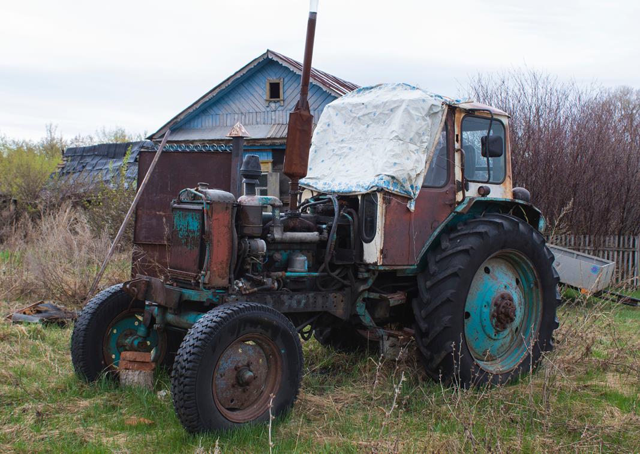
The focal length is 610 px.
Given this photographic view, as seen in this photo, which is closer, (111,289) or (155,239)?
(111,289)

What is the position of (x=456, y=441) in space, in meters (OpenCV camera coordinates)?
(0.79, 1.25, 3.53)

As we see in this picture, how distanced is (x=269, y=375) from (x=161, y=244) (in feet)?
13.9

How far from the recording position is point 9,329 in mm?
6406

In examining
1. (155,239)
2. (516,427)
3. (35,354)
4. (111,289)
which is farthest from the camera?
(155,239)

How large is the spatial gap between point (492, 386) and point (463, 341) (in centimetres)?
50

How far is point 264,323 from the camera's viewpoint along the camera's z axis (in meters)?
3.94

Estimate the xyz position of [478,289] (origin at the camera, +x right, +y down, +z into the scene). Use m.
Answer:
(1.33, 0.52, 5.09)

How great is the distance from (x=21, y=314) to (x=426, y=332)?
4871 mm

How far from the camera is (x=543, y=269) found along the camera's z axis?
541 cm

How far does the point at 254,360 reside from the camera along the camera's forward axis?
3965 mm

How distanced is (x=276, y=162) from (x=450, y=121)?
10099 mm

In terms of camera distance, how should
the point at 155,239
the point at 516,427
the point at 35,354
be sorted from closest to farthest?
the point at 516,427
the point at 35,354
the point at 155,239

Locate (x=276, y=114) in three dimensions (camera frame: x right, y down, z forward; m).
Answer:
(-1.15, -2.96, 15.98)

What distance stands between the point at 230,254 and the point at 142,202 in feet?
13.5

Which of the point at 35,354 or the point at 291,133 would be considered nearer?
the point at 291,133

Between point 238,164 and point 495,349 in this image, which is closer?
point 495,349

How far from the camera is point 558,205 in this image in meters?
11.4

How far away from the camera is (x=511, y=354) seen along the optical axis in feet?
17.4

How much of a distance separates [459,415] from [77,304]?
5782 mm

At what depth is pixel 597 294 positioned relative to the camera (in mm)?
9508

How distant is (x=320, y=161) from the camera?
18.2ft

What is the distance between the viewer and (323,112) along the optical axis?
586cm
